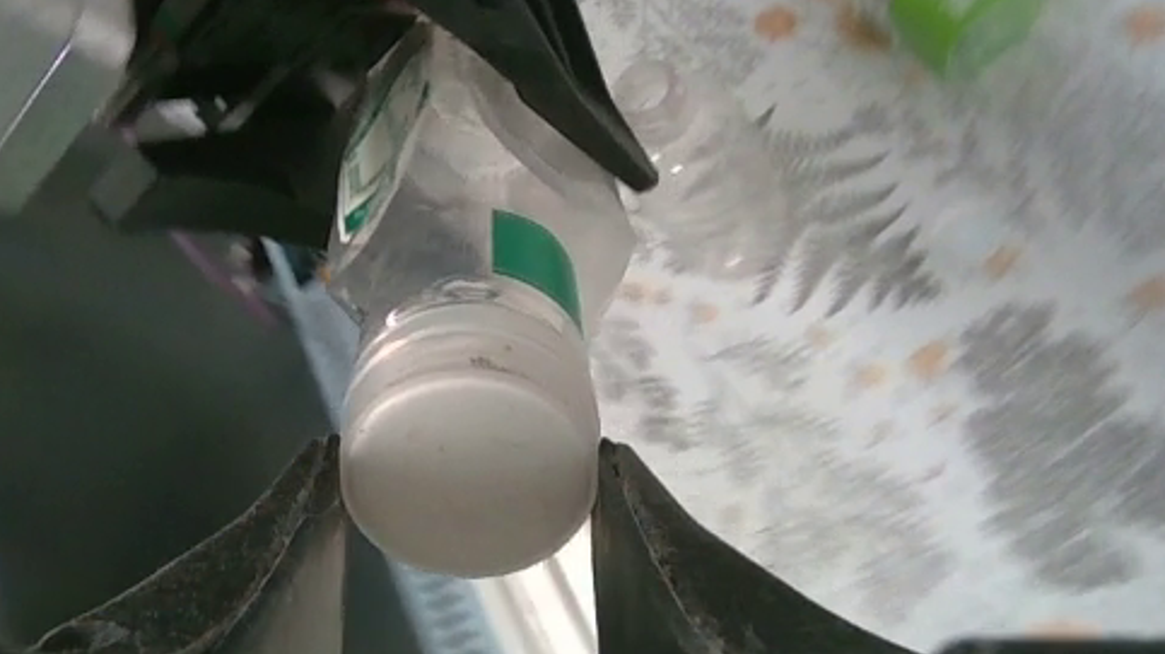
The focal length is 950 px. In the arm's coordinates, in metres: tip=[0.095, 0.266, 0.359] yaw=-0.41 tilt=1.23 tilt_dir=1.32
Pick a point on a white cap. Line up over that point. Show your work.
White cap: pixel (471, 435)
Where the gripper would land: (478, 458)
Offset right in the image ≈ 0.005 m
Offset up in the image ≈ 0.001 m
Image right, in the arm's axes = (cos(yaw), sin(yaw)) = (cos(-0.41), sin(-0.41)) = (0.917, -0.399)
Image up, in the arm's axes = (-sin(yaw), cos(yaw)) = (0.399, 0.917)
Move = offset right · image right + offset up · image up = 0.005 · (0.917, -0.399) + 0.001 · (0.399, 0.917) = (0.005, -0.001) m
New position = tip + move = (0.095, 0.266) + (0.005, -0.001) = (0.100, 0.265) m
Length of the move = √(0.005² + (-0.001)²) = 0.005 m
Lined up before moving (within 0.02 m)? 0.005 < 0.02, so yes
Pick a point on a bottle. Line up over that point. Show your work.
Bottle: pixel (481, 244)
Where the gripper would land: (478, 458)
Offset right in the image ≈ -0.006 m
Offset up in the image ≈ 0.043 m
Image right, in the arm's axes = (cos(yaw), sin(yaw)) = (cos(-0.41), sin(-0.41)) = (0.917, -0.399)
Image up, in the arm's axes = (-sin(yaw), cos(yaw)) = (0.399, 0.917)
Move = offset right · image right + offset up · image up = -0.006 · (0.917, -0.399) + 0.043 · (0.399, 0.917) = (0.012, 0.042) m
New position = tip + move = (0.095, 0.266) + (0.012, 0.042) = (0.107, 0.308) m
Length of the move = √(0.012² + 0.042²) = 0.044 m
Lined up before moving (within 0.02 m)? 0.044 ≥ 0.02, so no
